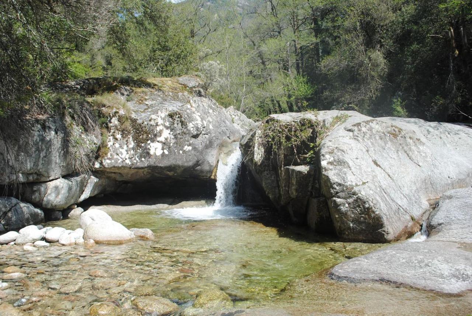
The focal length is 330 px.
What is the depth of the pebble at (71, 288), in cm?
436.7
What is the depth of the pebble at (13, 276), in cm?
468.8
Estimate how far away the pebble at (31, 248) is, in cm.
628.1
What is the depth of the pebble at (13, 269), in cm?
496.9
